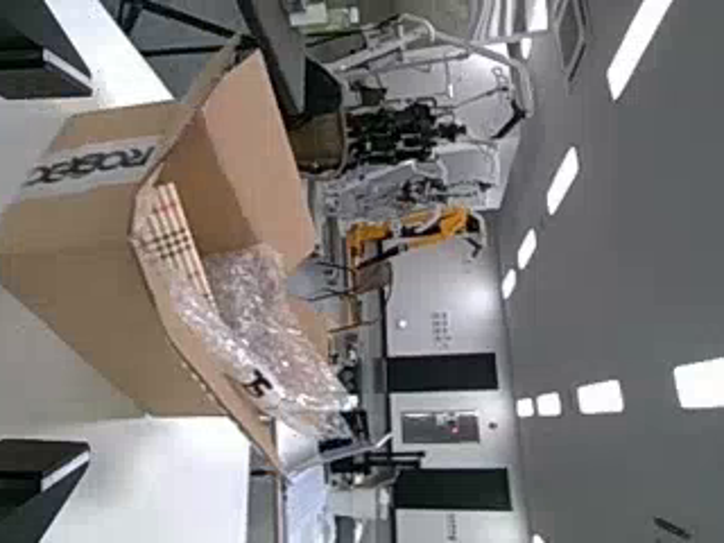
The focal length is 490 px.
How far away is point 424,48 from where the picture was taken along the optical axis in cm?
487.5

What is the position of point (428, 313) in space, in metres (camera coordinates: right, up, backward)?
(1.280, -0.820, -9.743)

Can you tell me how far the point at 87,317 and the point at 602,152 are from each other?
4936 mm

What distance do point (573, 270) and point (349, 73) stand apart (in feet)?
11.59

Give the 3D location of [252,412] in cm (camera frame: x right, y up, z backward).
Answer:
(-8.9, -11.4, -39.0)

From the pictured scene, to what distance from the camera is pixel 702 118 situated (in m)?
3.01

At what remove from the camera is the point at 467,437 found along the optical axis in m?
9.34

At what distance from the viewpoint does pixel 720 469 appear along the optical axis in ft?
10.14

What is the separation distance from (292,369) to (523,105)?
3010 millimetres

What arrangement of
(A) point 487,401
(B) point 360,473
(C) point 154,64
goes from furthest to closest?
(A) point 487,401
(C) point 154,64
(B) point 360,473

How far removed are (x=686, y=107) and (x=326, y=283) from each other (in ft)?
10.77

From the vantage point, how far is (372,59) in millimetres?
3399

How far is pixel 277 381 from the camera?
0.40 metres

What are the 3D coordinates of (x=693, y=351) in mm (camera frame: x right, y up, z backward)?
(2121, -517, -3301)

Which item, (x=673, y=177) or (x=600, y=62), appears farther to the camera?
(x=600, y=62)

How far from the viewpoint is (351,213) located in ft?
18.23

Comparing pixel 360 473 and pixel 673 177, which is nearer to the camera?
pixel 360 473

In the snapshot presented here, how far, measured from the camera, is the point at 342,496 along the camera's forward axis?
5.121 ft

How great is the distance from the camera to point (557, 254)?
616.4 centimetres

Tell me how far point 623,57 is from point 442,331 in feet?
21.10

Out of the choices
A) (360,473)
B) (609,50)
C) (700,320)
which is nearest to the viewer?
(360,473)

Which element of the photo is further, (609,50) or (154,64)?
(609,50)

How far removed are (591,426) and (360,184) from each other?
139.57 inches
